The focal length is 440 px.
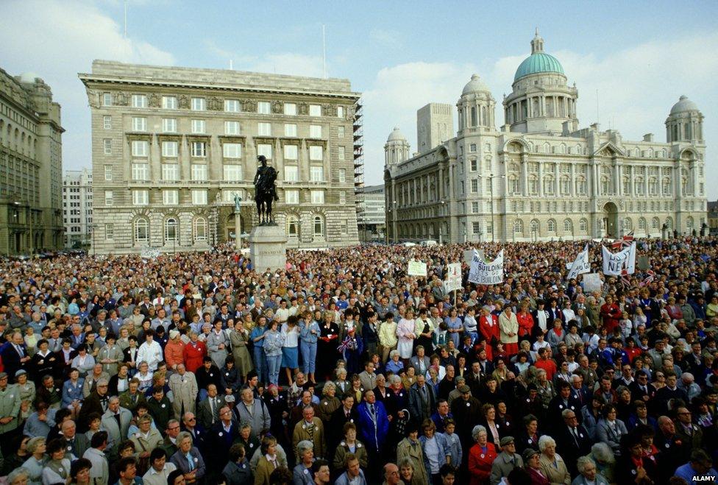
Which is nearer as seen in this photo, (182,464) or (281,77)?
(182,464)

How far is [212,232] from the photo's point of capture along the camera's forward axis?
52.8 m

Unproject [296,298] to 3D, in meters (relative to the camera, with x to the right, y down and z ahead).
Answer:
(-1.81, 1.63, 12.90)

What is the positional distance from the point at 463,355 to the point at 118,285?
1360 centimetres

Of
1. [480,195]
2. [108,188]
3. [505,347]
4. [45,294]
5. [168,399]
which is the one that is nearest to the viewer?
[168,399]

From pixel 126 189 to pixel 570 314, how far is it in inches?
1996

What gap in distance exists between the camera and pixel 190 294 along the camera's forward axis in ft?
46.5

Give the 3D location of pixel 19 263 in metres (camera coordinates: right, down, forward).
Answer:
(-22.68, 1.43, 29.59)

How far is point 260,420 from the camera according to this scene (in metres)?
7.02

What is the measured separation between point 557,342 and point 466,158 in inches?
2802

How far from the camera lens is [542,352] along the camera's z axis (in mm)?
8562

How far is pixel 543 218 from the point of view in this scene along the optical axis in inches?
3142

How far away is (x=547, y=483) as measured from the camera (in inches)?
216

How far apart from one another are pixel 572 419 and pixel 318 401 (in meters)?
3.95

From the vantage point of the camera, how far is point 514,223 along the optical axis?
77.6 metres

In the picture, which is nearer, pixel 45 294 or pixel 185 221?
pixel 45 294

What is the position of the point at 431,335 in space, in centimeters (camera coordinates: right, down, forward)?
(173, 221, 1055)

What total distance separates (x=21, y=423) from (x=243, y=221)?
156ft

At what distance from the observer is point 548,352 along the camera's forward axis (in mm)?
8492

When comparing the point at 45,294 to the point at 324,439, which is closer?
the point at 324,439

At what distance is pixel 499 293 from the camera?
15.1m

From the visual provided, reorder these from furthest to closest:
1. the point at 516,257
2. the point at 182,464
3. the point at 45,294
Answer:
the point at 516,257 > the point at 45,294 > the point at 182,464

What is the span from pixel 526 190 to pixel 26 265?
71852mm
